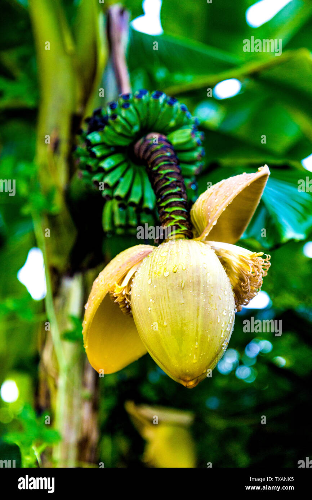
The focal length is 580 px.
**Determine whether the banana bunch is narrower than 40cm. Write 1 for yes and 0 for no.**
1

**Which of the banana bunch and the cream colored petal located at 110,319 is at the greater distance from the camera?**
banana bunch

